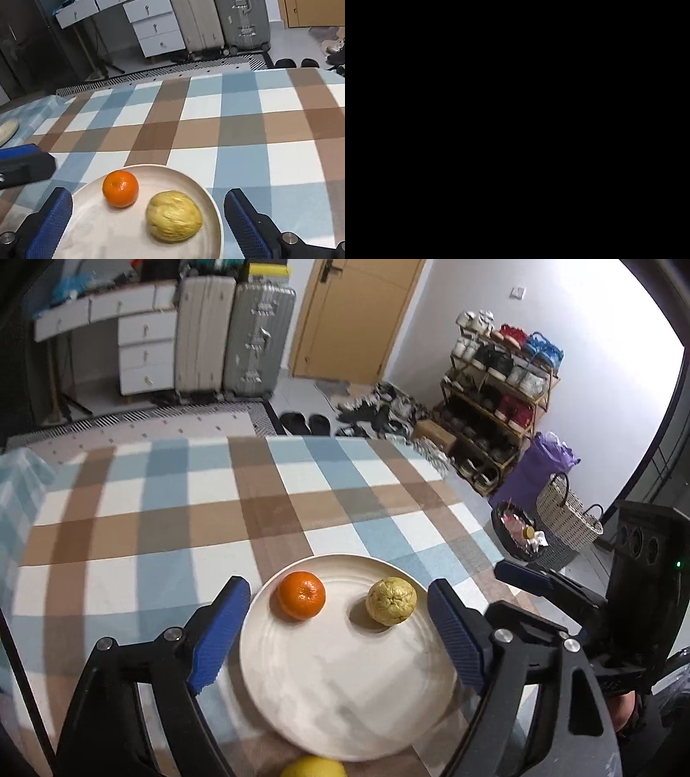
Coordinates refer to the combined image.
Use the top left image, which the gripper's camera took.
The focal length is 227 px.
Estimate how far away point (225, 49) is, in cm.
185.1
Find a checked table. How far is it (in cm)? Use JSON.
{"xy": [267, 129], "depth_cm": 31.9}
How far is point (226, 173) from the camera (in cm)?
28.9
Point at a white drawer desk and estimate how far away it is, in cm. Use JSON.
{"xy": [138, 8], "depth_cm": 177.4}
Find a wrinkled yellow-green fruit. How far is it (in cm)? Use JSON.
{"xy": [174, 222], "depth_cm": 21.5}
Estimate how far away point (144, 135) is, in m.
0.417
